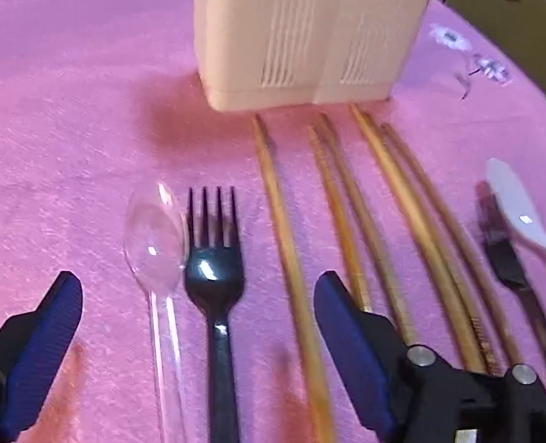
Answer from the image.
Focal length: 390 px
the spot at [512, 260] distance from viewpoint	194 mm
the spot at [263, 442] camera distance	129 mm
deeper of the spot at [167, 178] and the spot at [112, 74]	The spot at [112, 74]
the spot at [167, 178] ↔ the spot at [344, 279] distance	100 mm
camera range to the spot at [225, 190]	192 mm
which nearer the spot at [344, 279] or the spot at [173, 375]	The spot at [173, 375]
